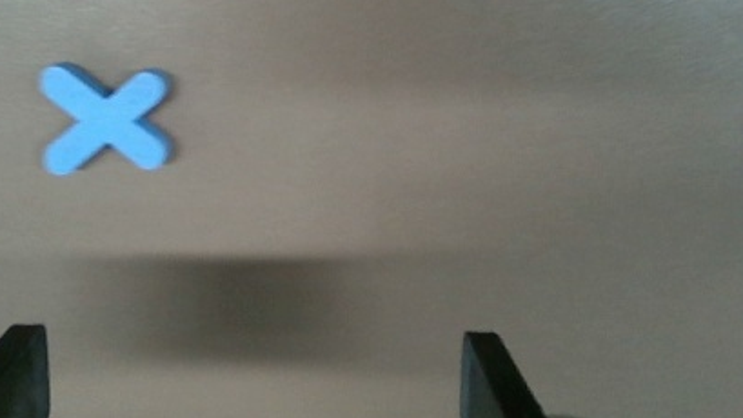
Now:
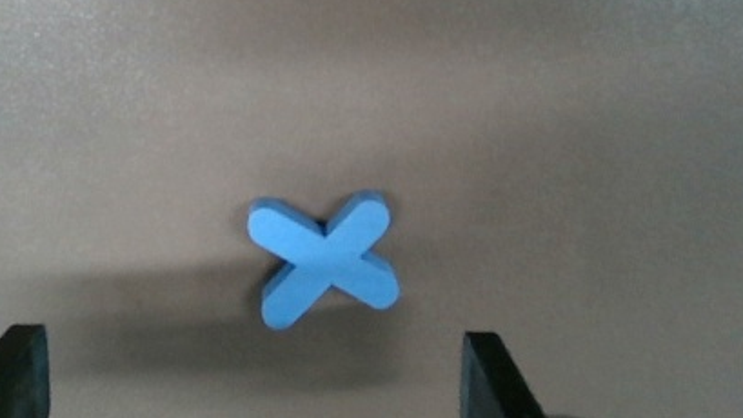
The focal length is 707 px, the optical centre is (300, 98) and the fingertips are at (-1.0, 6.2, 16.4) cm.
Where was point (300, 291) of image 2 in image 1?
[79, 146]
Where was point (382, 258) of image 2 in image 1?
[160, 131]
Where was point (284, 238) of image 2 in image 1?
[70, 96]
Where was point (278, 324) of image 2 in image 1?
[58, 170]
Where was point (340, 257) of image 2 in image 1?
[114, 118]
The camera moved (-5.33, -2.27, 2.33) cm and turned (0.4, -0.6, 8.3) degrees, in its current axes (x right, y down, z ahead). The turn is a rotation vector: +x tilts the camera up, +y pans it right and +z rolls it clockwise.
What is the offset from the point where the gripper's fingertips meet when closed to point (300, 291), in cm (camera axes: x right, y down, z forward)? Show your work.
Same point in image 1: (79, 146)
Lens distortion: small
Without the rotation = (79, 146) rotated by (-0.4, 0.6, -8.3) degrees = (96, 182)
Parallax in x = 96 - 300 = -204 px
Pixels from centre = 96 - 300 = -204 px
Depth = (focal length * move right - pixels from centre * move ahead) / parallax = (707 * (-5.33) - (-204) * 2.33) / (-204) = (-3768.31 - (-475.32)) / (-204) = -3292.99 / (-204) = 16.1 cm
Right of the camera = (x - centre x) * depth / focal length = (300 - 300) * 16.1 / 707 = 0.0 cm
Down from the camera = (y - centre y) * depth / focal length = (291 - 98) * 16.1 / 707 = 4.4 cm
Offset = (right, down, depth) - fingertips = (0.0, 4.4, 16.1) - (-1.0, 6.2, 16.4) = (1.0, -1.8, -0.3) cm
Between the fingers? maybe
